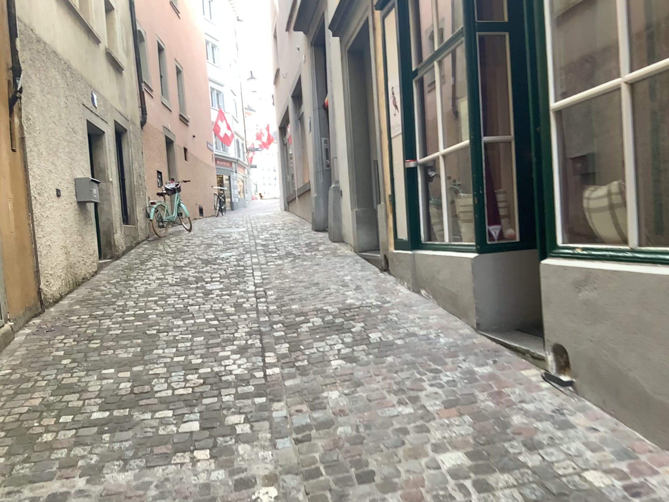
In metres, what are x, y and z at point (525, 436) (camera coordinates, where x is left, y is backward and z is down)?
(-0.86, -2.44, 0.81)

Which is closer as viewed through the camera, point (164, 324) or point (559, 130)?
point (559, 130)

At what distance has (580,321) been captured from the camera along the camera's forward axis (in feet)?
8.95

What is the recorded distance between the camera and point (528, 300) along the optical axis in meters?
4.02

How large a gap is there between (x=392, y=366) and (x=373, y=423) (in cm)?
74

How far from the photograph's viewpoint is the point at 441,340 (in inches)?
149

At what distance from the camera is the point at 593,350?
2.64 m

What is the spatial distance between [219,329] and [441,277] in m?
1.84

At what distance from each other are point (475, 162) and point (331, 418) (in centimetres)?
214

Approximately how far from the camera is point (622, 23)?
8.44 feet

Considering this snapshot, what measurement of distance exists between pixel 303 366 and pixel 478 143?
1966 mm

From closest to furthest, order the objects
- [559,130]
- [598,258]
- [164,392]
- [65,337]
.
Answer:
[598,258]
[559,130]
[164,392]
[65,337]

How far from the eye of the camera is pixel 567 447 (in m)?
2.33

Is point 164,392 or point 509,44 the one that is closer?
point 164,392

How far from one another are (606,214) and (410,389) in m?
1.34

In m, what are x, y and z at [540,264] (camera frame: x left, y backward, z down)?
(-1.15, -3.03, 0.07)

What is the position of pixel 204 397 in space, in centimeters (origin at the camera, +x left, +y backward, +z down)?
(71, -318, 83)

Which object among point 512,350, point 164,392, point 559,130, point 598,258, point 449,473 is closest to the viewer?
point 449,473

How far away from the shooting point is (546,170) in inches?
120

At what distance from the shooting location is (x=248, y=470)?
7.80 feet

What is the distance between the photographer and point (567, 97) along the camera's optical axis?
2910 mm

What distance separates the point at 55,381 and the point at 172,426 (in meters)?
1.17
